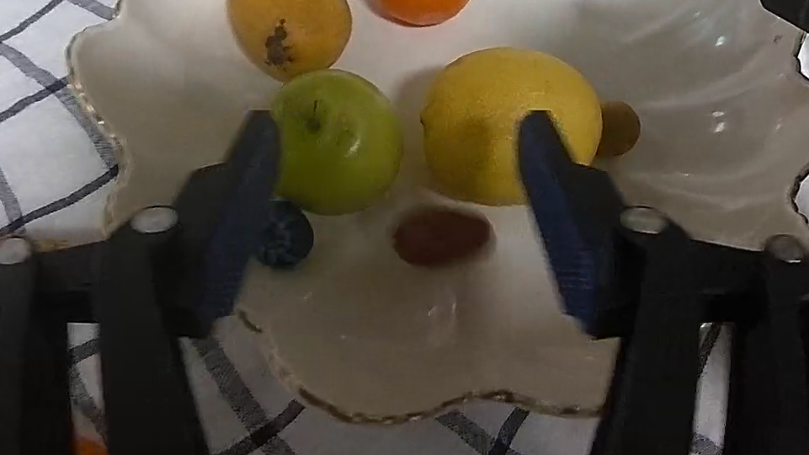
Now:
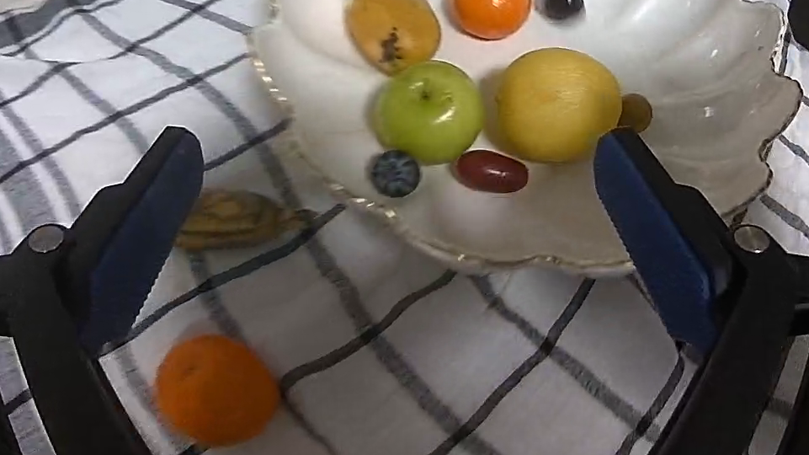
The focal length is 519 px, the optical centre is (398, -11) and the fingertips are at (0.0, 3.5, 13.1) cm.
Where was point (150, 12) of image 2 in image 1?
out of view
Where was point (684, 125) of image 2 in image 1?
[687, 143]
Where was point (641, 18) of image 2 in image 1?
out of view
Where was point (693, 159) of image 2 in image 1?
[698, 191]
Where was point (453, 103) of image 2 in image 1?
[353, 135]
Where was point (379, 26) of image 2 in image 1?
[263, 16]
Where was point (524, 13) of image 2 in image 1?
out of view
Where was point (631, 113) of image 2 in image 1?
[614, 131]
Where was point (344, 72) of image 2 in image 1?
[220, 80]
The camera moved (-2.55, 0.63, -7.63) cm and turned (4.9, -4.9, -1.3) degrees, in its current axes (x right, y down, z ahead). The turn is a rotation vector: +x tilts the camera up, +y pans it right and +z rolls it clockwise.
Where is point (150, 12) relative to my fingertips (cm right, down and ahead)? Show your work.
Same point in image 1: out of view, so can't triangulate
Estimated depth ≈ 33.2 cm
Right of the camera ≈ -17.3 cm
Down from the camera ≈ 1.6 cm
From the fingertips = (right, down, depth) − fingertips = (-17.3, 1.6, 33.2) − (0.0, 3.5, 13.1) = (-17.3, -1.9, 20.1) cm
Is that point where the fingertips would close? no
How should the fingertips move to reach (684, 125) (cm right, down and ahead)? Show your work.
Same point in image 1: (687, 143)
Lens distortion: significant, but it mostly cancels in the depth
With the camera's turn undone = (687, 143) rotated by (-4.9, 4.9, 1.3) degrees = (754, 210)
Parallax in y = 210 − 125 = 85 px
Pixels from centre = 210 − (-11) = 221 px
Depth = (focal length × move down − pixels from centre × move ahead) / parallax = (519 × 0.63 − 221 × (-7.63)) / 85 = (326.97 − (-1686.23)) / 85 = 2013.2 / 85 = 23.7 cm
Right of the camera ≈ 15.1 cm
Down from the camera ≈ 7.3 cm
From the fingertips = (right, down, depth) − fingertips = (15.1, 7.3, 23.7) − (0.0, 3.5, 13.1) = (15.1, 3.8, 10.6) cm
Is that point where the fingertips would close? no
